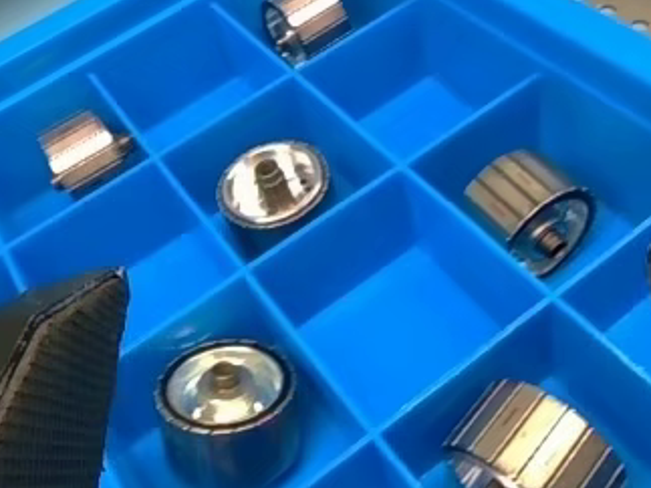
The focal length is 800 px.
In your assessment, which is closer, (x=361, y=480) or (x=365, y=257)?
(x=361, y=480)

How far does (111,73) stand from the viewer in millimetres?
272

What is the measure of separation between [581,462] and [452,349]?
0.059 metres

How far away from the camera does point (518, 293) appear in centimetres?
19.9

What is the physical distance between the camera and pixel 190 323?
0.678 ft

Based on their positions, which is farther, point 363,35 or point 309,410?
point 363,35

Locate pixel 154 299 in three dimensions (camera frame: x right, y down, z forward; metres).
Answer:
(-0.053, 0.017, 0.249)

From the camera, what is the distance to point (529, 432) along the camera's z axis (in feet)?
0.562

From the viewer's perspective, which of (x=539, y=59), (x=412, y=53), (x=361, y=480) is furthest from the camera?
(x=412, y=53)

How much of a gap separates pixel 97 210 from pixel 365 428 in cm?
10.8

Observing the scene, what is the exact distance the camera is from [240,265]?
0.213 m

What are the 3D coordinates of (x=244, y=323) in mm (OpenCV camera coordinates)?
(-22, 21, 216)

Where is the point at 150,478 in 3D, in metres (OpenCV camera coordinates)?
(-0.046, 0.062, 0.215)

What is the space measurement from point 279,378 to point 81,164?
9.9 centimetres

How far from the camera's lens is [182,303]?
24.7 centimetres

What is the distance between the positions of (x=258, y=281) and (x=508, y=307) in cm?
6.6

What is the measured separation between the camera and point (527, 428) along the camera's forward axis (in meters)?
0.172

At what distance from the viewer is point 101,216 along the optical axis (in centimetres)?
23.9

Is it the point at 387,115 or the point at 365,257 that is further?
the point at 387,115

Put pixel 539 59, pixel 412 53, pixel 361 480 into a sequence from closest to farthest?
pixel 361 480 → pixel 539 59 → pixel 412 53

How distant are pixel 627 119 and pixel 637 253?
0.036 m

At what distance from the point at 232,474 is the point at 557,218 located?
0.348 ft

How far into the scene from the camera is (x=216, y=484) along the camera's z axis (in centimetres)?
20.2
